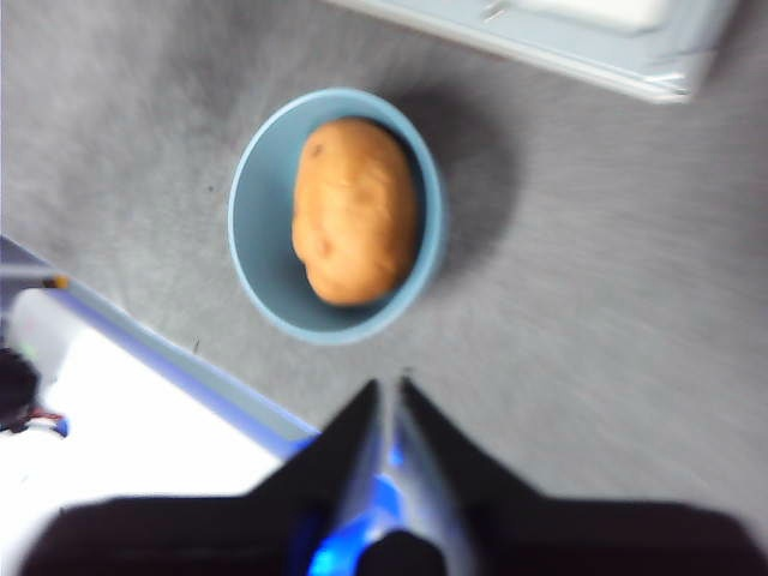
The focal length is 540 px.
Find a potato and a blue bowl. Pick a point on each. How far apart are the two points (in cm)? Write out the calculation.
Potato: at (357, 210), depth ≈ 25.1 cm
Blue bowl: at (258, 229), depth ≈ 29.5 cm
Gap in the image plane ≈ 5.7 cm
Depth gap = 29.5 - 25.1 = 4.4 cm
Straight-line distance = √(gap in the image plane² + depth gap²) = √(5.7² + 4.4²) = 7.2 cm
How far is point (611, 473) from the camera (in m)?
0.256
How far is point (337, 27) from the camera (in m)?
0.325
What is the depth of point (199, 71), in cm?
37.3
